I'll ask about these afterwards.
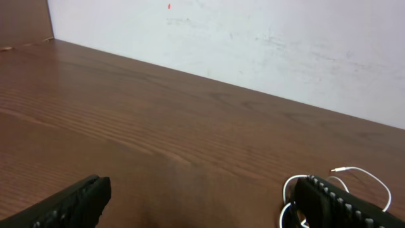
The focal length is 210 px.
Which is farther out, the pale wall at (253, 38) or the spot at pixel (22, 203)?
the pale wall at (253, 38)
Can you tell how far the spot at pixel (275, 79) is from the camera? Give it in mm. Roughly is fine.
579 mm
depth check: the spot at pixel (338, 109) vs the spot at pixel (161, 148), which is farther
the spot at pixel (338, 109)
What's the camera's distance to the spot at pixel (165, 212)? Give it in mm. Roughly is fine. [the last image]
249 mm
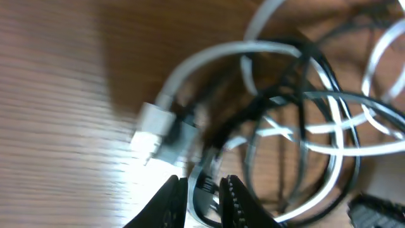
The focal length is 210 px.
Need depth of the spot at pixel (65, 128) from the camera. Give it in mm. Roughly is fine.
104 mm
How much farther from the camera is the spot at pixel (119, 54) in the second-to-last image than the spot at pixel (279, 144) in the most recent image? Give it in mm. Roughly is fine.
474 mm
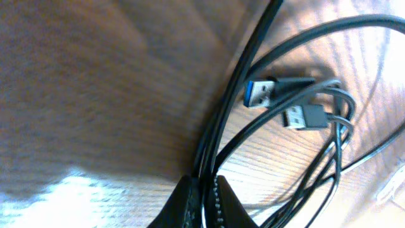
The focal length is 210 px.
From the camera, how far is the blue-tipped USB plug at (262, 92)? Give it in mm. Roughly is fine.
95 mm
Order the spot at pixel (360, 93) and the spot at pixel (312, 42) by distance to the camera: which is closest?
the spot at pixel (312, 42)
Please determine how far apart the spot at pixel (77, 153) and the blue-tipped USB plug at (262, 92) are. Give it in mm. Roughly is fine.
77 mm
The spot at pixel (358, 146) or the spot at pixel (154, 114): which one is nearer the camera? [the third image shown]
the spot at pixel (154, 114)
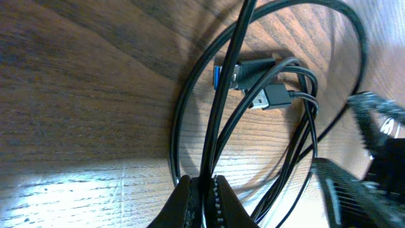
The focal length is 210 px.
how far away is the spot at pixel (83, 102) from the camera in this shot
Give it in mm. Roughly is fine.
69 mm
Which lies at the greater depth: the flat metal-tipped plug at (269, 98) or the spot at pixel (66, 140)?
the flat metal-tipped plug at (269, 98)
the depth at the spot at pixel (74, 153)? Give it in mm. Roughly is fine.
73 mm
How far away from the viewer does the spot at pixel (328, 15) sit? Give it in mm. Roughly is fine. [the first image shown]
484 mm
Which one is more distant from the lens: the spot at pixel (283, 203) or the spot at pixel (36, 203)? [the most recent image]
the spot at pixel (283, 203)
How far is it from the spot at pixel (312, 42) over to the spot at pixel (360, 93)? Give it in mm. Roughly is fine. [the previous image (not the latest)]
93 mm
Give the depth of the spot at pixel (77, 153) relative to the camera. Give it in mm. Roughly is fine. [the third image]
66 mm
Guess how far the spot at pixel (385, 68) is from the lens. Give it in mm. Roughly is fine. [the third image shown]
162 mm
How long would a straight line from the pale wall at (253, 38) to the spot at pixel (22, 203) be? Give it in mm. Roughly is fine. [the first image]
539 mm
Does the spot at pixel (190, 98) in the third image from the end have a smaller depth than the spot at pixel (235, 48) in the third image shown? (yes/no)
no
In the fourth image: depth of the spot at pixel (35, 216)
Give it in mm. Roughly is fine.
73 mm
